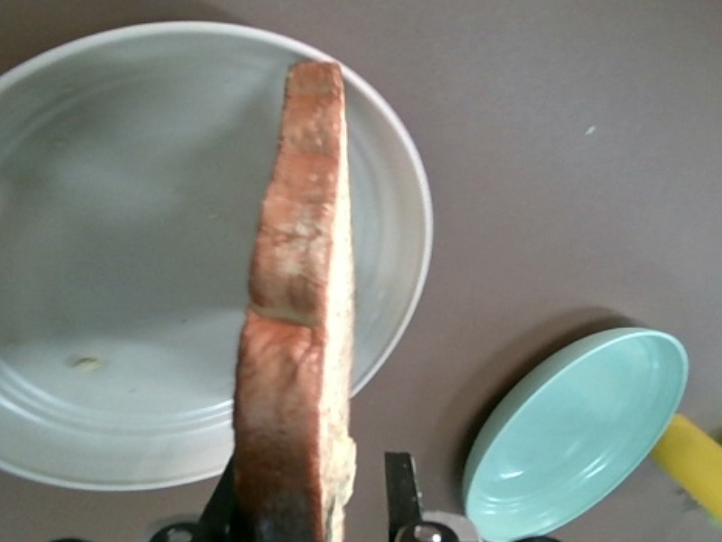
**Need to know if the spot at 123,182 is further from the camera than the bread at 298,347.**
yes

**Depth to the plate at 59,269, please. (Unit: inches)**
~8.7 in

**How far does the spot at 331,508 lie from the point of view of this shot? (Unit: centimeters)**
~12.9 cm

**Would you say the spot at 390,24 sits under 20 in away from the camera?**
yes

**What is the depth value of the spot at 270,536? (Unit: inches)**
~4.9 in

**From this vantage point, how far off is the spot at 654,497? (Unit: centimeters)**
~65.4 cm

